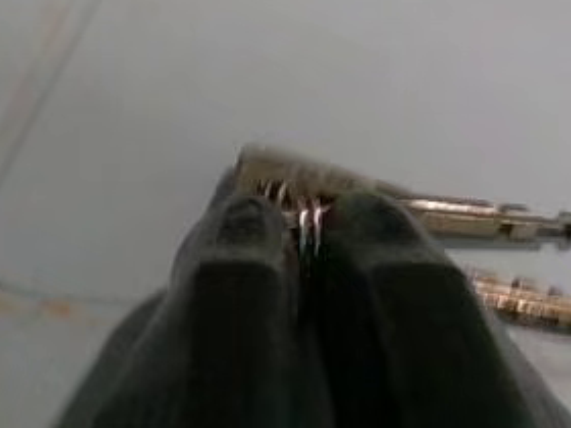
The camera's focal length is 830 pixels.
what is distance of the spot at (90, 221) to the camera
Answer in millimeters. 112 millimeters
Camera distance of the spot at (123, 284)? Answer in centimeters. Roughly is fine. 11 centimeters
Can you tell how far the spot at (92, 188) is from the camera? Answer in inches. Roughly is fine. 5 inches
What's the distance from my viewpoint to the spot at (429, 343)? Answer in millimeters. 70 millimeters
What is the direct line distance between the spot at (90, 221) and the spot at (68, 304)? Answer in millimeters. 14 millimeters
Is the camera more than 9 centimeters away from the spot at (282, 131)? yes
